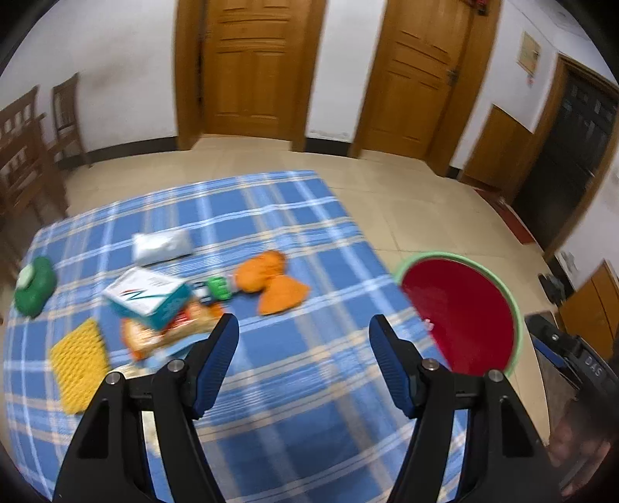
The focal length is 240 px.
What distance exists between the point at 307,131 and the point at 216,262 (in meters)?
1.608

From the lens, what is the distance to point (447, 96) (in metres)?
1.503

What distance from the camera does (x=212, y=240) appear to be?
26.8 centimetres

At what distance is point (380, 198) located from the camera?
1413 millimetres

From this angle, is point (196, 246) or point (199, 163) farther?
point (199, 163)

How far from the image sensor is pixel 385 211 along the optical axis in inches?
52.16

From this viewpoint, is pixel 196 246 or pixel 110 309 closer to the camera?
pixel 110 309

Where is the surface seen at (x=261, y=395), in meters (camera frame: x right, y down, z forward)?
(-0.037, 0.113, 0.166)

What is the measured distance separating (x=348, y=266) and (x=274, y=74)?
178.1cm

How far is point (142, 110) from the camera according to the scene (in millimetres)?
1208

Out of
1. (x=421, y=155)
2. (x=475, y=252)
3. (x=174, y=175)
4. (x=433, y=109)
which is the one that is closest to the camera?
(x=475, y=252)

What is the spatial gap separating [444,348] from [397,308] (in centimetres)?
30.7

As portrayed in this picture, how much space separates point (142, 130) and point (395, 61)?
6.699 feet

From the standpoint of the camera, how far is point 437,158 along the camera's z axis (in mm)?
1857

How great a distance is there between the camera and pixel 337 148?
168.1cm

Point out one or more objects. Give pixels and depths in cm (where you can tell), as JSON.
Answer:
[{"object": "teal-and-white box", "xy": [149, 298], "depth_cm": 15.9}, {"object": "yellow sponge", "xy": [79, 364]}, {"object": "blue plaid table", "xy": [290, 368], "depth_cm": 18.5}, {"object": "orange crumpled wrapper", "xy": [271, 283], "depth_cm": 21.9}, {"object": "white packet", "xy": [163, 244], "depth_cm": 22.4}, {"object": "snack bag", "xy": [170, 333], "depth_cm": 16.8}]

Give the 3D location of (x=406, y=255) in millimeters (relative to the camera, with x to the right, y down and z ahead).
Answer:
(490, -2, 1104)

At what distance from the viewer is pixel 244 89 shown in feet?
4.860
